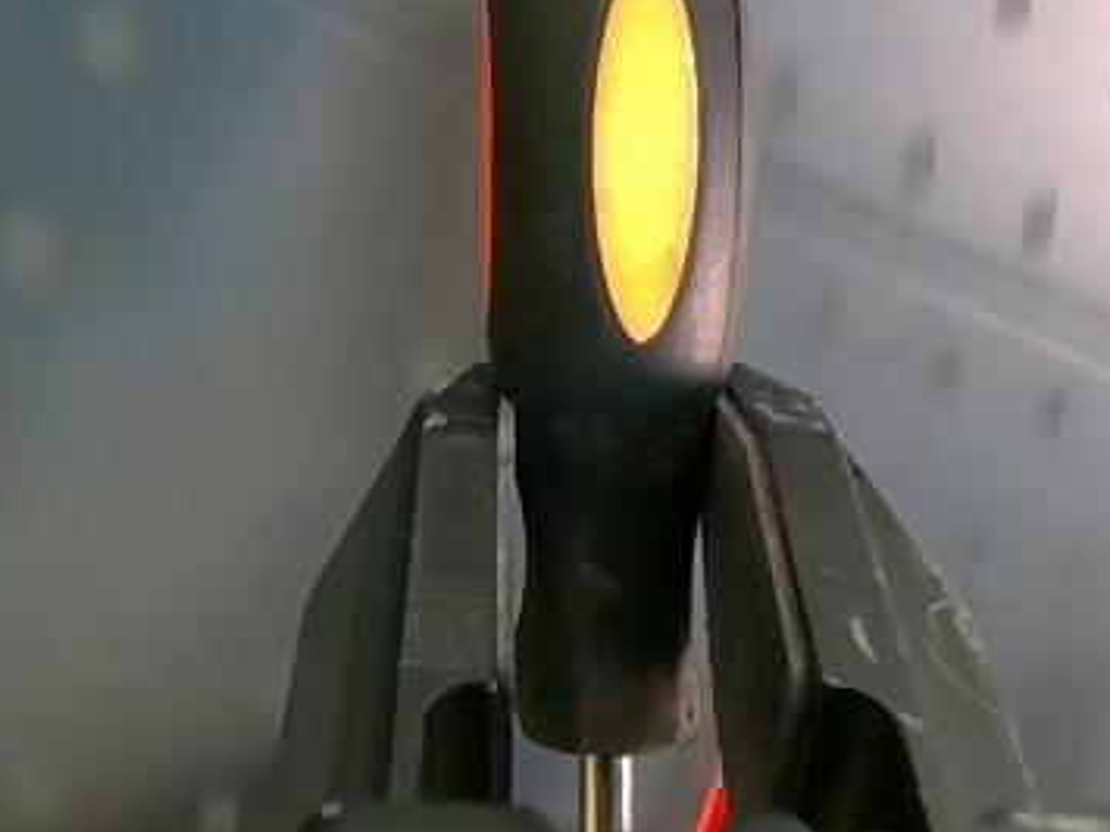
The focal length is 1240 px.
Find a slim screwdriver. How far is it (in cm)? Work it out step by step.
Position in the image: (608, 211)
Edge pixels: (490, 319), (730, 315)
Apparent span = sqrt((730 - 490)**2 + (319 - 315)**2) = 240 px
True span ~ 2.2 cm
Distance = focal length * true span / apparent span = 1240 * 2.2 / 240 = 11.4 cm
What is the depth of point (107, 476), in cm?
14.9
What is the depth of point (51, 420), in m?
0.144
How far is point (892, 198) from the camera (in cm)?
16.7
